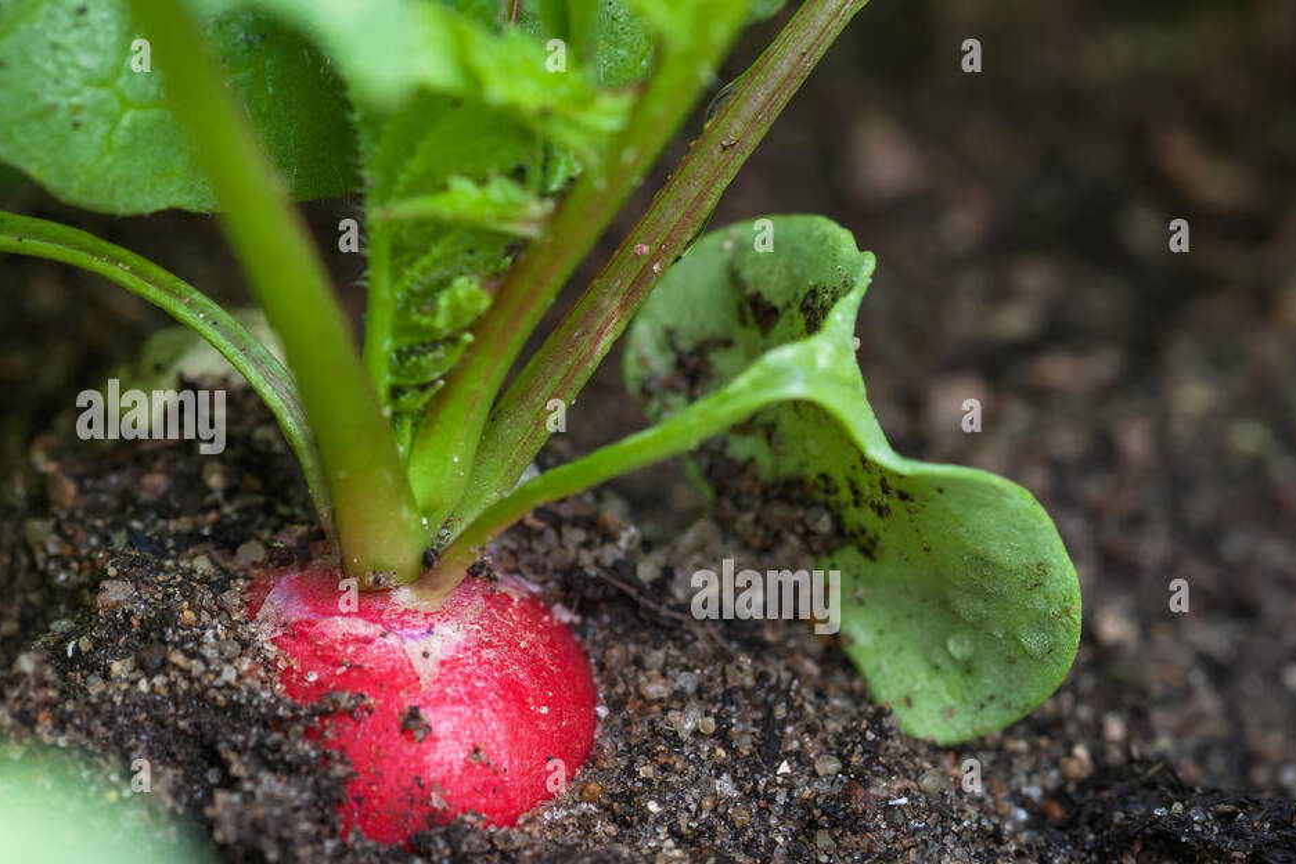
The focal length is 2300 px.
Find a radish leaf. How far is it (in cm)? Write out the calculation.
Position in the image: (827, 449)
Edge pixels: (687, 255), (1033, 708)
Size in the image = √((1033 − 687)² + (708 − 255)²) = 570 px
True size ≈ 4.3 cm
Distance = focal length × true size / size in the image = 2300 × 4.3 / 570 = 17.4 cm
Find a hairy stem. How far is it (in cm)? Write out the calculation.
Position in the image: (633, 453)
Edge pixels: (417, 586), (820, 352)
Size in the image = √((820 − 417)² + (586 − 352)²) = 466 px
True size ≈ 3.1 cm
Distance = focal length × true size / size in the image = 2300 × 3.1 / 466 = 15.3 cm
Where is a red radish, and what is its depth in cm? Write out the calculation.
Position in the image: (434, 695)
Edge pixels: (254, 609), (580, 760)
Size in the image = √((580 − 254)² + (760 − 609)²) = 359 px
True size ≈ 2.6 cm
Distance = focal length × true size / size in the image = 2300 × 2.6 / 359 = 16.7 cm
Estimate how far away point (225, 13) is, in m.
0.16
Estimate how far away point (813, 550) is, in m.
0.18
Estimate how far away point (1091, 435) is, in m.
0.24
